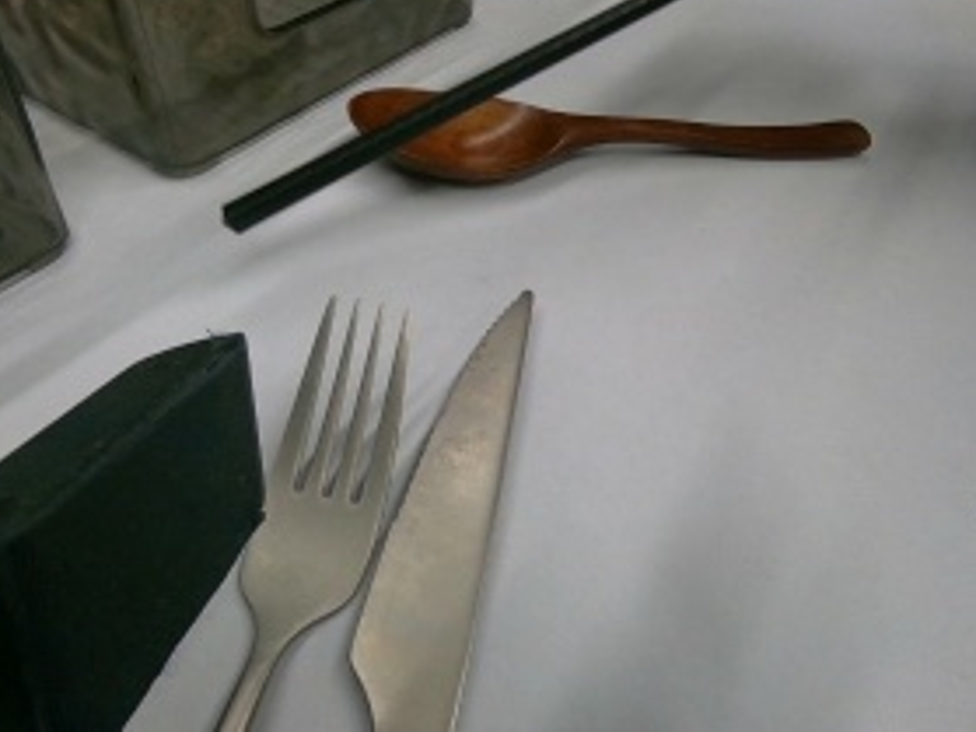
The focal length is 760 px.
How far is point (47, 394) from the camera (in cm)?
16.4
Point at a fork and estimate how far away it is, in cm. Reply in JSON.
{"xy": [313, 544], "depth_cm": 14.7}
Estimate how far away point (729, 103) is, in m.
0.292
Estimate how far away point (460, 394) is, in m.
0.174
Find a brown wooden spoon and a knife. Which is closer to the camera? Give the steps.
Brown wooden spoon: at (508, 138), depth ≈ 23.4 cm
Knife: at (414, 632), depth ≈ 13.7 cm
Comparison: 13.7 < 23.4
Answer: knife
